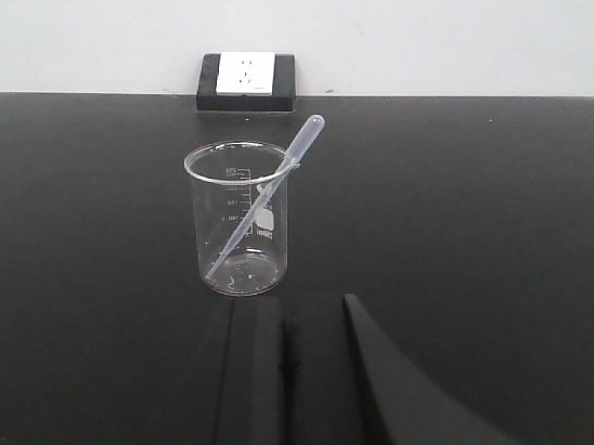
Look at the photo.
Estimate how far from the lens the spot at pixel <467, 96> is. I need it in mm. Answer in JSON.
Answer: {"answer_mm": 858}
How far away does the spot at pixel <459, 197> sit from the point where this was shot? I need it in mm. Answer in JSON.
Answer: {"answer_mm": 540}
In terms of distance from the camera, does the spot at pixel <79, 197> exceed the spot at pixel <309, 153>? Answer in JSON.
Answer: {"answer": false}
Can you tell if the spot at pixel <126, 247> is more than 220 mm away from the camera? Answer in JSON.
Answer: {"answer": true}
